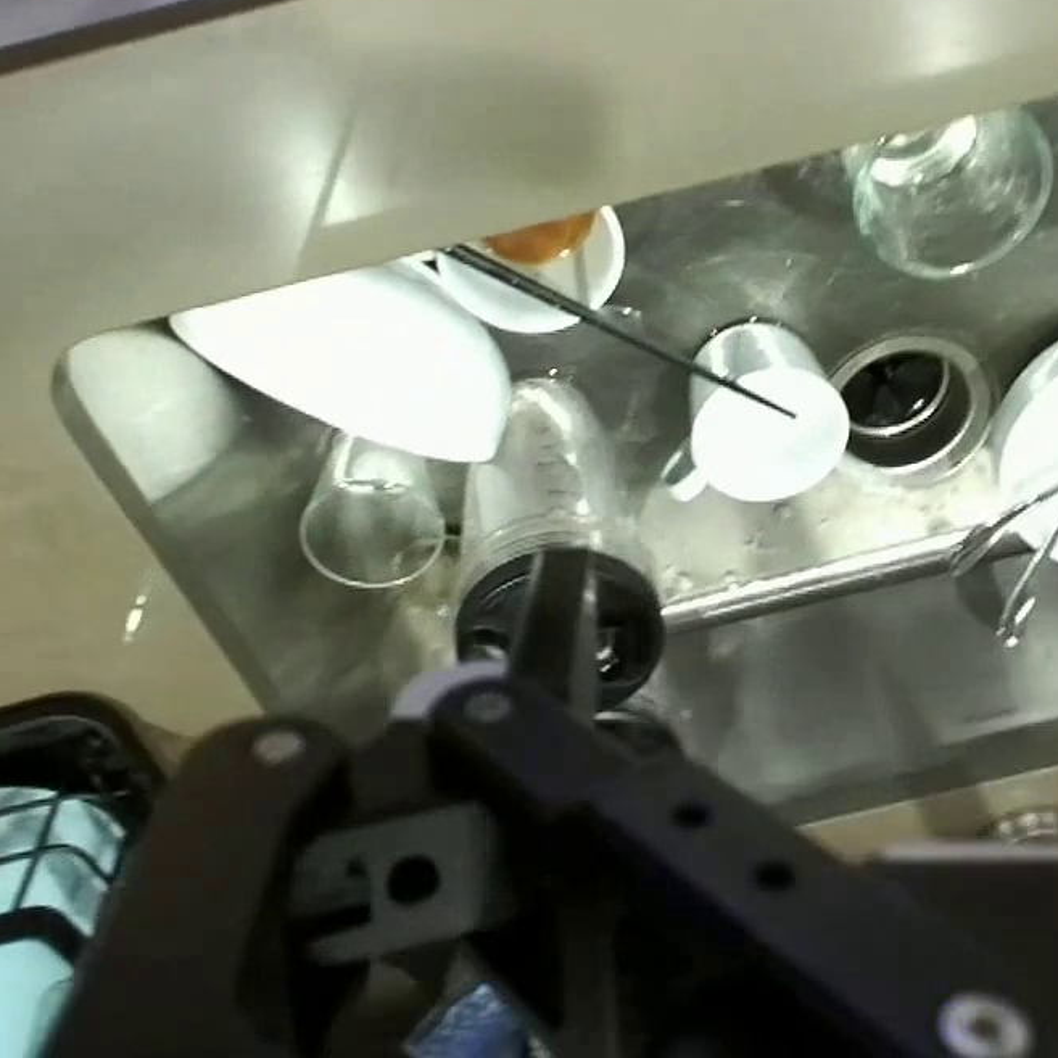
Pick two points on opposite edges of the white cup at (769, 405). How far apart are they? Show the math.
Actual size ~ 10.1 cm
Endpoints: (743, 500), (790, 331)
Apparent size = sqrt((790 - 743)**2 + (500 - 331)**2) = 175 px
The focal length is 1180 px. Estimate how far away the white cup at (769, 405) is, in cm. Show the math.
Distance = focal length * actual size / apparent size = 1180 * 10.1 / 175 = 68.1 cm
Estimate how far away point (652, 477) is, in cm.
72.4
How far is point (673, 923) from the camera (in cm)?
8.7
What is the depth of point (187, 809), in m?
0.100
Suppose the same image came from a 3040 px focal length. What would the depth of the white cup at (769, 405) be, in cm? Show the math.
Distance = focal length * actual size / apparent size = 3040 * 10.1 / 175 = 175.5 cm
